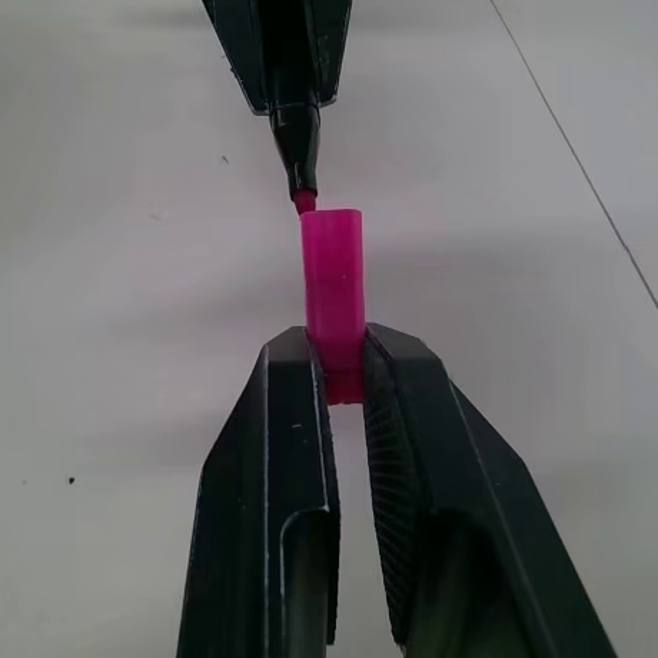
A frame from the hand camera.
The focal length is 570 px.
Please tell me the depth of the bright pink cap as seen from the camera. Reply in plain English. It's about 3.7 inches away.
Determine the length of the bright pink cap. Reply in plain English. I'd say 1.3 inches.
